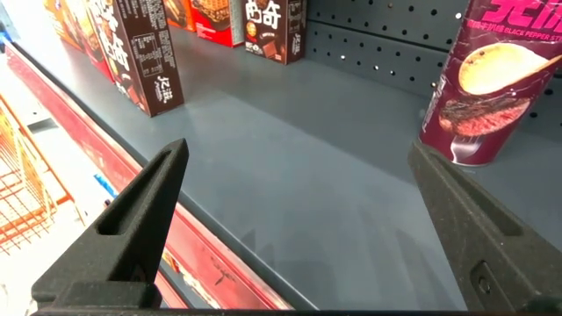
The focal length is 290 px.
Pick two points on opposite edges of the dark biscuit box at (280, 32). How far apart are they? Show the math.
Physical size ≈ 9.7 cm
Opposite edges: (245, 32), (305, 32)
Size in the image = 305 − 245 = 60 px
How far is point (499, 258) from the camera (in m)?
0.07
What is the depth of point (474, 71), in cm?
24.0
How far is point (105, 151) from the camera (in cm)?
31.8
